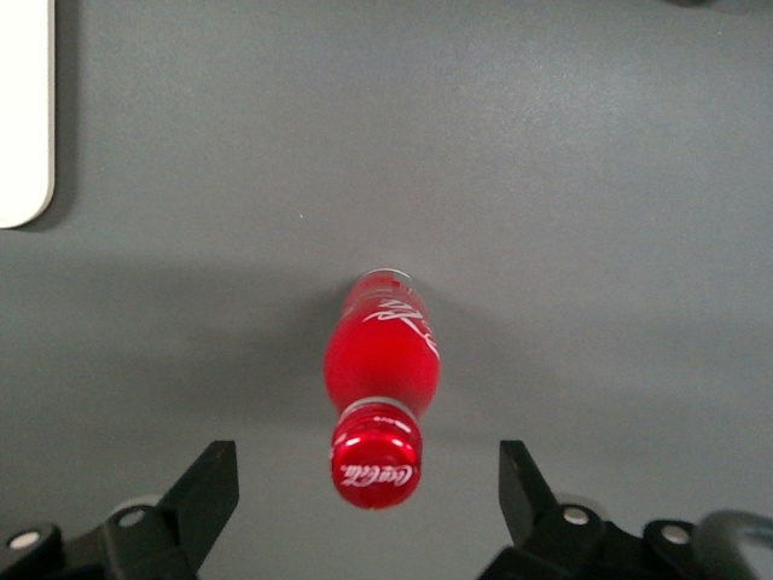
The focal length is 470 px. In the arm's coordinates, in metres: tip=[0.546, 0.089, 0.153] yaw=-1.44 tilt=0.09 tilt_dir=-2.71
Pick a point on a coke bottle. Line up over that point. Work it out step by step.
Coke bottle: at (379, 363)
Where the gripper would land: (362, 450)
Offset right in the picture ≈ 0.006 m
Offset up in the picture ≈ 0.022 m
Picture right, in the arm's axes = (cos(yaw), sin(yaw)) = (cos(-1.44), sin(-1.44)) = (0.130, -0.991)
Picture up, in the arm's axes = (-sin(yaw), cos(yaw)) = (0.991, 0.130)
Move = offset right · picture right + offset up · picture up = 0.006 · (0.130, -0.991) + 0.022 · (0.991, 0.130) = (0.023, -0.003) m
New position = tip + move = (0.546, 0.089) + (0.023, -0.003) = (0.569, 0.086) m
Length of the move = √(0.023² + (-0.003)²) = 0.023 m
Lined up before the move (within 0.02 m)? 0.023 ≥ 0.02, so no
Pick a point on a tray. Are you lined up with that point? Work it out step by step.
Tray: at (24, 109)
Where the gripper would land: (362, 450)
Offset right in the picture ≈ -0.206 m
Offset up in the picture ≈ 0.138 m
Picture right, in the arm's axes = (cos(yaw), sin(yaw)) = (cos(-1.44), sin(-1.44)) = (0.130, -0.991)
Picture up, in the arm's axes = (-sin(yaw), cos(yaw)) = (0.991, 0.130)
Move = offset right · picture right + offset up · picture up = -0.206 · (0.130, -0.991) + 0.138 · (0.991, 0.130) = (0.110, 0.222) m
New position = tip + move = (0.546, 0.089) + (0.110, 0.222) = (0.656, 0.311) m
Length of the move = √(0.110² + 0.222²) = 0.248 m
Lined up (within 0.02 m)? 0.248 ≥ 0.02, so no
